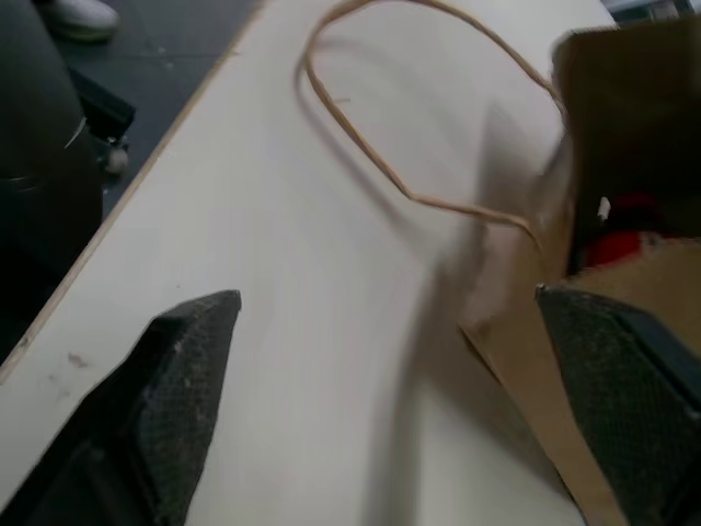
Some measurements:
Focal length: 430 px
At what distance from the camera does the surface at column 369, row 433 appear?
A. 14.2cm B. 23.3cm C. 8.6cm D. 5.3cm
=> A
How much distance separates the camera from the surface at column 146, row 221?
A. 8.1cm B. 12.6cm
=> B
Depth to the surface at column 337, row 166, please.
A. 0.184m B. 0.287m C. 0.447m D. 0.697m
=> A
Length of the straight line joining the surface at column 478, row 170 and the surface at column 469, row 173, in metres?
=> 0.009m
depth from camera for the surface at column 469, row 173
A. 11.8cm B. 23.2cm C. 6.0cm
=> B
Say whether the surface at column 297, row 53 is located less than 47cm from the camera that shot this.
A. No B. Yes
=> B
